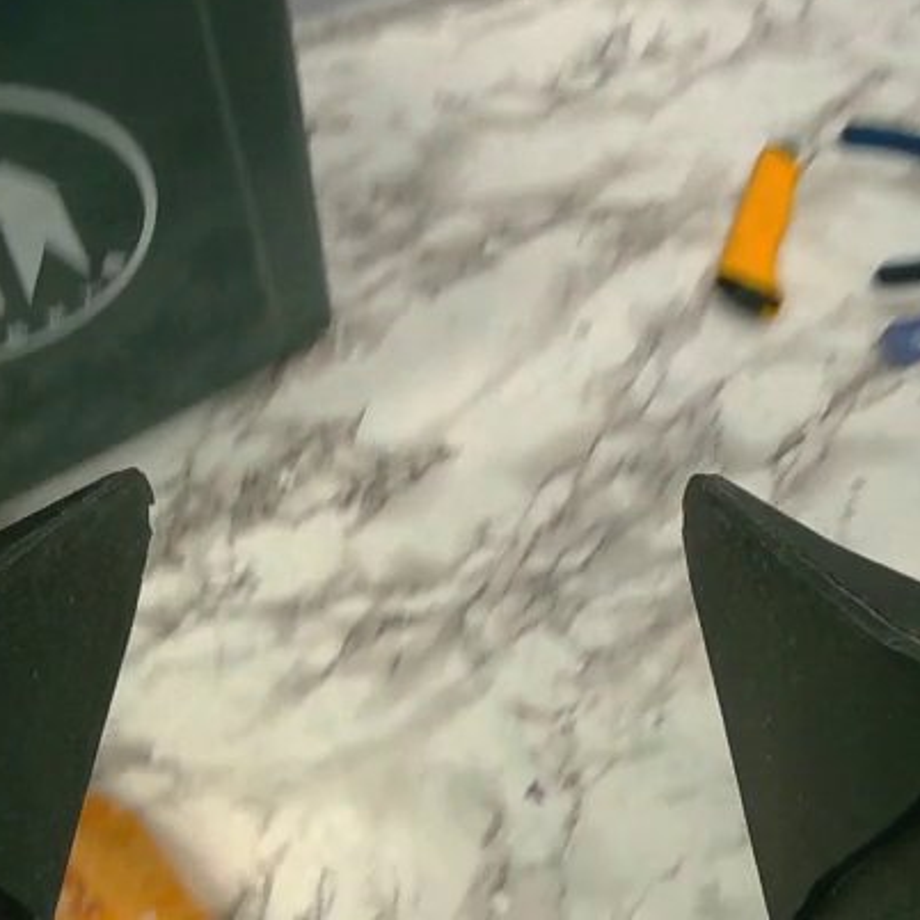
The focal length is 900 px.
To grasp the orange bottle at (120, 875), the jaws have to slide left.
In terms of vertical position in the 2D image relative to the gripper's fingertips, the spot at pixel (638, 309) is further up.
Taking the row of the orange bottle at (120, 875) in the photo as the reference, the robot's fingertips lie above it.
